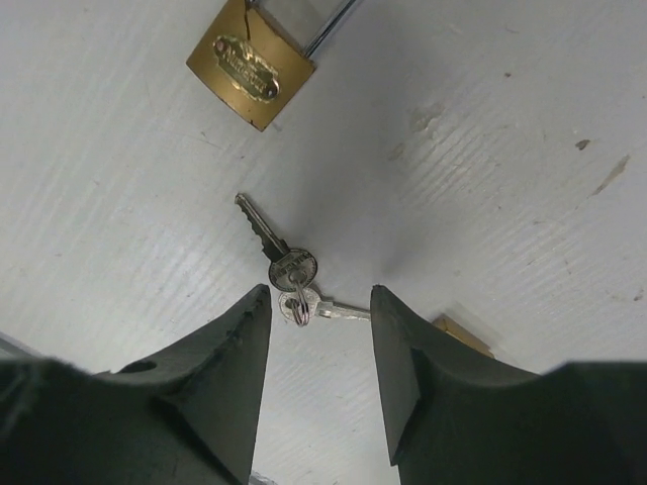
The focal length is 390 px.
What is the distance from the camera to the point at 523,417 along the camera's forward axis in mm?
43

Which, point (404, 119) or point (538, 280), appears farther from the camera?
point (538, 280)

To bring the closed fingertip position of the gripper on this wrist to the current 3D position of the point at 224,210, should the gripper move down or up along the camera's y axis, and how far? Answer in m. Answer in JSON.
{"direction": "up", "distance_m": 0.031}

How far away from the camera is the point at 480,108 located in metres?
0.124

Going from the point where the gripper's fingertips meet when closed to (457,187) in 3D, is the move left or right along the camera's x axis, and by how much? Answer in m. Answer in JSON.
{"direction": "right", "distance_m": 0.048}

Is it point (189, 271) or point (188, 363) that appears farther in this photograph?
point (189, 271)

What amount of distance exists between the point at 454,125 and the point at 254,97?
0.064m

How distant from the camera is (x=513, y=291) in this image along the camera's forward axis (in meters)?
0.157

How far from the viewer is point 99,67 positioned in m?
0.126

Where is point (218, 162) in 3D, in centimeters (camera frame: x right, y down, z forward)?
(-3.8, -2.9, 13.9)

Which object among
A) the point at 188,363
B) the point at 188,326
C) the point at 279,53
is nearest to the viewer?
the point at 188,363

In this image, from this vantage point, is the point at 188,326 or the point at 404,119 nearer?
the point at 404,119

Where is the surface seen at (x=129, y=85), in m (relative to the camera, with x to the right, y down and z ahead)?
(-0.064, -0.053, 0.129)

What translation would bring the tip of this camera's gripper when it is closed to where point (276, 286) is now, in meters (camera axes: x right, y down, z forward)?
(-0.018, -0.001, 0.010)

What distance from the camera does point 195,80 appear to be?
0.415 feet

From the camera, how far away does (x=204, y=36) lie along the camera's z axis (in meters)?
0.111

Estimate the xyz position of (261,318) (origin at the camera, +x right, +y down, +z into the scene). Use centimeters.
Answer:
(-1.9, 2.2, 11.9)

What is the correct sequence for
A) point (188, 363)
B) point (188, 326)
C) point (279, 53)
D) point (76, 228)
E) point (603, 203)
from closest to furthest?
point (188, 363) < point (279, 53) < point (603, 203) < point (76, 228) < point (188, 326)

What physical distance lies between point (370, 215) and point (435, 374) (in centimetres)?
8.5

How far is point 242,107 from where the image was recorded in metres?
0.118

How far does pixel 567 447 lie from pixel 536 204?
0.396 feet

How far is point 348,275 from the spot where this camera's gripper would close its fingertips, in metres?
0.015

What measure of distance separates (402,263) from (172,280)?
9.6cm

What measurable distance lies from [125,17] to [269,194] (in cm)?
7.0

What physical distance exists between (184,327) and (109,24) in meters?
0.121

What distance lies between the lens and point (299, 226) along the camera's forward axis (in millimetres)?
150

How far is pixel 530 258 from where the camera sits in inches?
5.88
